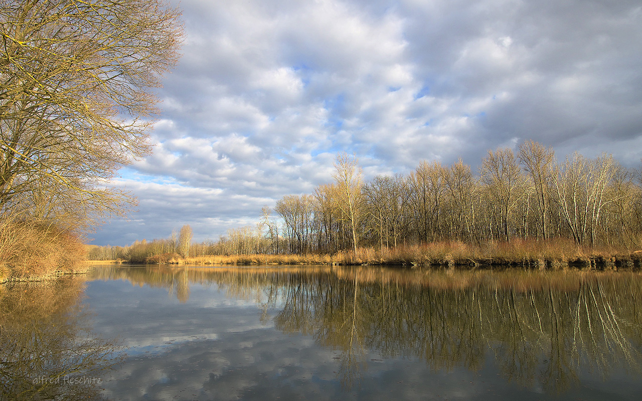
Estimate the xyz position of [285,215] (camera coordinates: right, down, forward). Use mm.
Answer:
(-7383, 3046, 64938)

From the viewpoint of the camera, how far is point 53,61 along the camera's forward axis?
652 cm

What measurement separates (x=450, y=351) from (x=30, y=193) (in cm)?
1304

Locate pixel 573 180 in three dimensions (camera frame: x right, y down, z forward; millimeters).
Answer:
(24057, -1935, 30047)

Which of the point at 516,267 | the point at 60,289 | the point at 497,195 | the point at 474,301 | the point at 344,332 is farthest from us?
the point at 497,195

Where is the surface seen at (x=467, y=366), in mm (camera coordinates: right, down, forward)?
(1964, 2219, 4223)

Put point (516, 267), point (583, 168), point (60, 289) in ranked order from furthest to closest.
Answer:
1. point (583, 168)
2. point (516, 267)
3. point (60, 289)

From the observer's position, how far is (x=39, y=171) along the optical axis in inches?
263

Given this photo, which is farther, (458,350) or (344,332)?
(344,332)

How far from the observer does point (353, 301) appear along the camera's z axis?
976 centimetres

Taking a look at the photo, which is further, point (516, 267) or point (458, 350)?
point (516, 267)

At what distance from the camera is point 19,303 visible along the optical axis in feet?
31.6

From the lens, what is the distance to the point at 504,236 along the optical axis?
104 ft

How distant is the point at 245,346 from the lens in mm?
5324

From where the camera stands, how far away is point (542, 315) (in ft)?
22.7

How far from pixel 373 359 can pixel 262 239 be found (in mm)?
72819

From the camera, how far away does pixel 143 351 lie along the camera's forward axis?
505 cm

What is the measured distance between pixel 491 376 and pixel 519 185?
131 feet

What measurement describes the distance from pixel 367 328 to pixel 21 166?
1087 centimetres

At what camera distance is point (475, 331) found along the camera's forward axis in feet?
19.0

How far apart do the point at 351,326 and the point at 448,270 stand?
17.0 m

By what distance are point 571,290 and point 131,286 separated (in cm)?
1931

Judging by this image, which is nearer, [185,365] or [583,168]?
[185,365]
